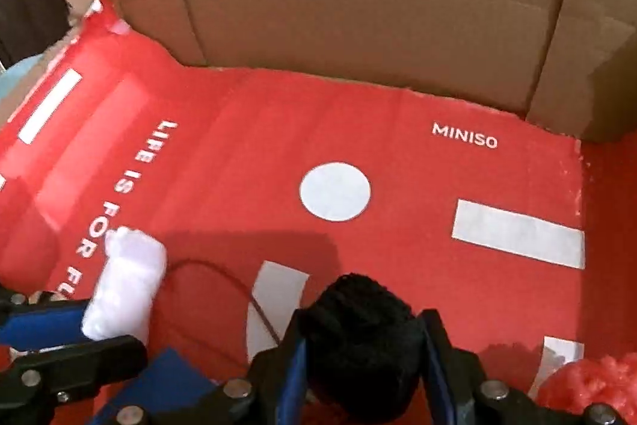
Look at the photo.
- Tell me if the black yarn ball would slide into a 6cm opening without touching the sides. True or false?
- true
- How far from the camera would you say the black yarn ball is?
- approximately 9.8cm
